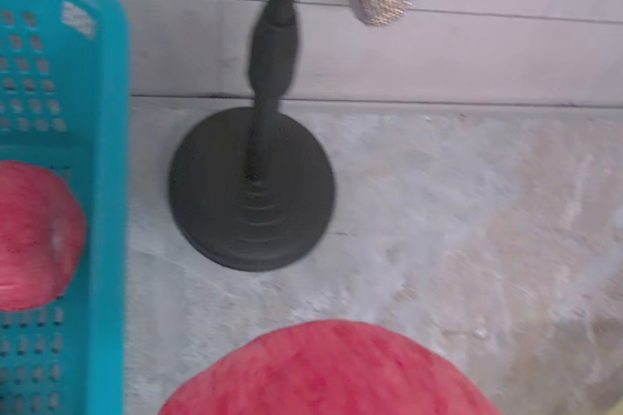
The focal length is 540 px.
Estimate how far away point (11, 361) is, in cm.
29.9
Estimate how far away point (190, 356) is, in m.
0.321
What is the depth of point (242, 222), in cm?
34.6
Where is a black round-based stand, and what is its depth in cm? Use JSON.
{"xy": [254, 225], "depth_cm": 34.7}
